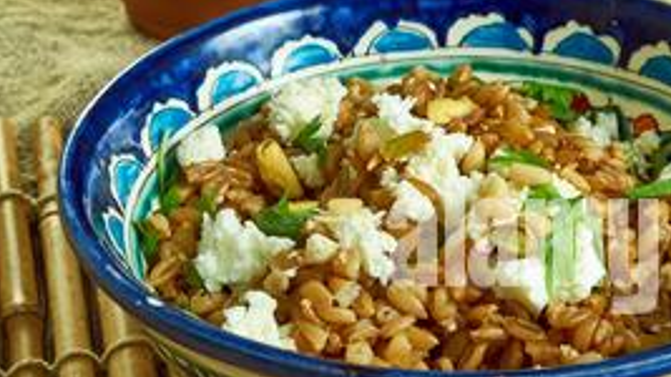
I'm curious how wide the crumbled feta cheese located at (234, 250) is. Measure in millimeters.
22 mm
